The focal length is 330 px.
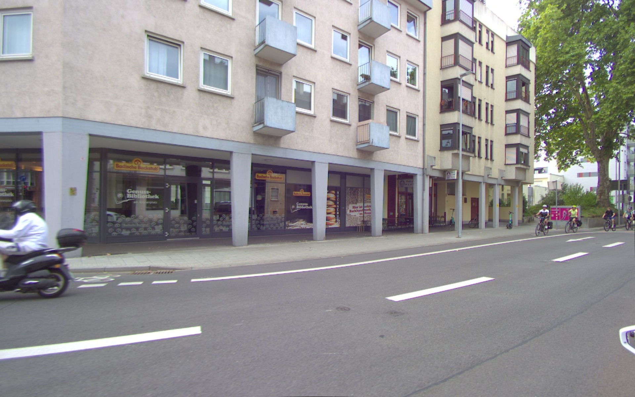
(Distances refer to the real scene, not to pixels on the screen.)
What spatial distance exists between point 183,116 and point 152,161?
5840 millimetres

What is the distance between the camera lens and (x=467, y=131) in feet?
68.5

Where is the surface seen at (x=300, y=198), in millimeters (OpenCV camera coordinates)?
(-1035, -93, 17512)

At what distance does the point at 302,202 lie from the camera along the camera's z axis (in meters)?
17.6

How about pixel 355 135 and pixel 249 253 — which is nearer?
pixel 249 253

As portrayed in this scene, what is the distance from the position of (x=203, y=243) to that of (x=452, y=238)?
11594mm

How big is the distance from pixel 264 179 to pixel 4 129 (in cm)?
1138

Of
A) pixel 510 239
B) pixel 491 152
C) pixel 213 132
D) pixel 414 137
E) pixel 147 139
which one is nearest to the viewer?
pixel 147 139

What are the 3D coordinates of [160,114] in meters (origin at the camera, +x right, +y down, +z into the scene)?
(-5.09, -2.65, 10.42)

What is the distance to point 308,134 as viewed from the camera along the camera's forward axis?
14.1 meters

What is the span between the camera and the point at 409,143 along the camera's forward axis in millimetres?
18632

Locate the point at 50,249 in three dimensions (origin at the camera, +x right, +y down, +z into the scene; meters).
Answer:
(-4.58, 0.80, 5.52)

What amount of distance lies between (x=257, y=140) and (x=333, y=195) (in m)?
7.39

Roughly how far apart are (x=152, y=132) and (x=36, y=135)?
12.3 ft

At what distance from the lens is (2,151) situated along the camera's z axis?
46.4ft

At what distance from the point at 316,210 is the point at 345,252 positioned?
350cm

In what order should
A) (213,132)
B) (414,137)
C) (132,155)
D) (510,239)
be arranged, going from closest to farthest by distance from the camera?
(213,132) → (132,155) → (510,239) → (414,137)

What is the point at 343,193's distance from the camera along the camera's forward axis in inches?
764

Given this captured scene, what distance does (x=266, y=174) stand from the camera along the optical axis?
16224mm

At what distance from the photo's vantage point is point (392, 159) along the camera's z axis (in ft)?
57.9

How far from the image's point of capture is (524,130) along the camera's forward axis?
26.6 m

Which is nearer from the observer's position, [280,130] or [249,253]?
[249,253]

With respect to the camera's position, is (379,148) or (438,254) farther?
(379,148)
